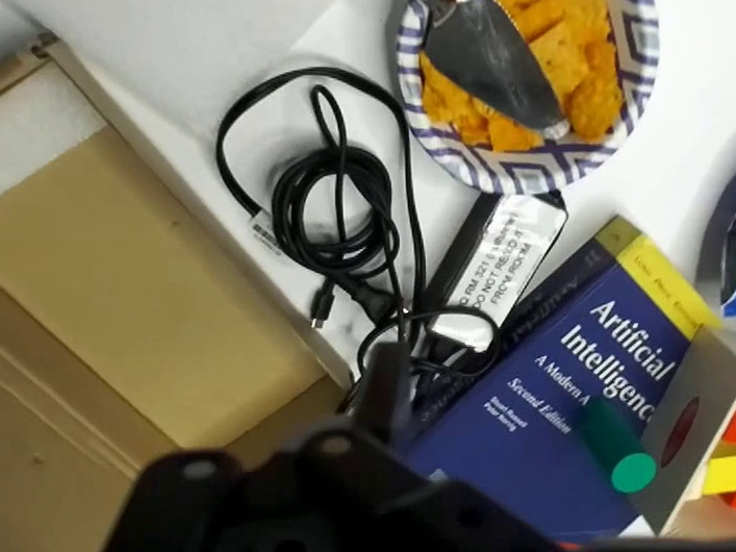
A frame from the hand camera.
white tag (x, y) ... (267, 232)
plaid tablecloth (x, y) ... Not in this picture.
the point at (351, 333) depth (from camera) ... 499mm.
